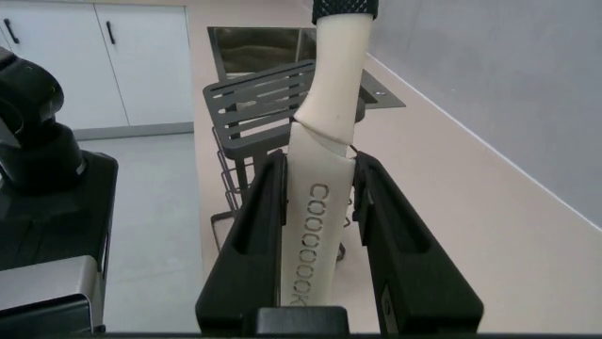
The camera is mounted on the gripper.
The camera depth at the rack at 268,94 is 274mm.
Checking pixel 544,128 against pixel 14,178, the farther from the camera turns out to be pixel 544,128.
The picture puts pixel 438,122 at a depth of 627mm.
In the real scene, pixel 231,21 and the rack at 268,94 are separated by 1048mm, point to point.
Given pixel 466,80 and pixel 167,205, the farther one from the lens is pixel 167,205.
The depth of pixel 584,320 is 328mm.
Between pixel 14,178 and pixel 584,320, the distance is 676mm.
